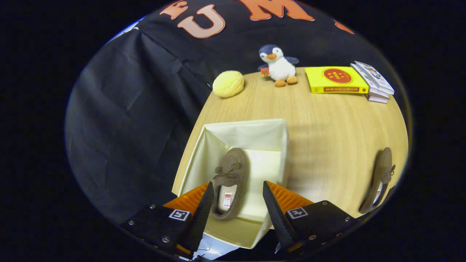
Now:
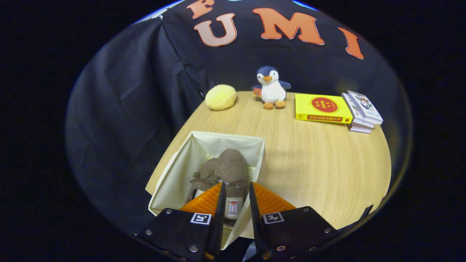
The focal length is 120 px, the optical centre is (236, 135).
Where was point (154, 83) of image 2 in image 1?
[156, 85]
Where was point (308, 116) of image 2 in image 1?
[325, 88]
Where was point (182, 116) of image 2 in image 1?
[195, 111]
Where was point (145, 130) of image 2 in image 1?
[160, 132]
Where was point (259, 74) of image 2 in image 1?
[262, 53]
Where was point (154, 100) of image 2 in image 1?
[162, 102]
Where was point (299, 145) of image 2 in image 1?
[322, 120]
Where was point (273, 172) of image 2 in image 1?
[300, 153]
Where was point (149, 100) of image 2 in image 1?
[157, 103]
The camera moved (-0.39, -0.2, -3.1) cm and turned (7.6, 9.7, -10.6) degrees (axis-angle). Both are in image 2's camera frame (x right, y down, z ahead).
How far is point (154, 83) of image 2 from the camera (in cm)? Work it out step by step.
Match in image 1: (156, 85)
Lens distortion: too large to triangulate
Estimated depth ≈ 67.5 cm
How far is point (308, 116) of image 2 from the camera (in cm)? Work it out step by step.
Match in image 1: (325, 88)
Lens distortion: too large to triangulate
Estimated depth ≈ 43.4 cm
